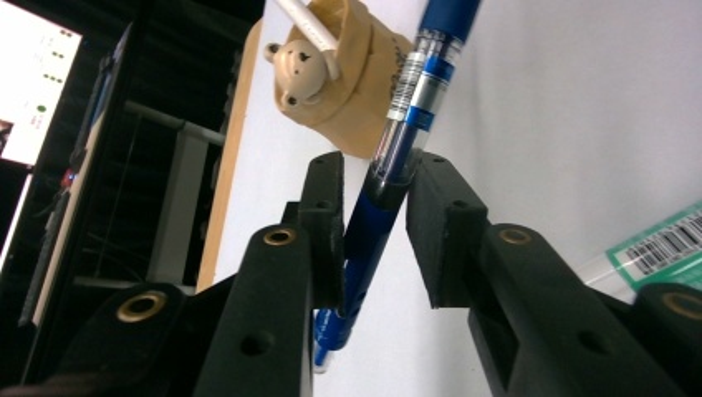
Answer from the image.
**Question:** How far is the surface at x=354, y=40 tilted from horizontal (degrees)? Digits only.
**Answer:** 80

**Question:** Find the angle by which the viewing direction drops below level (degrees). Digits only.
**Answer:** 40

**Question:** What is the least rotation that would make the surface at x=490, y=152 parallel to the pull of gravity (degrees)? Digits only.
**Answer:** 90

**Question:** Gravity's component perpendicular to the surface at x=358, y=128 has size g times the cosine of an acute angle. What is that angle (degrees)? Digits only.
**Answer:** 83

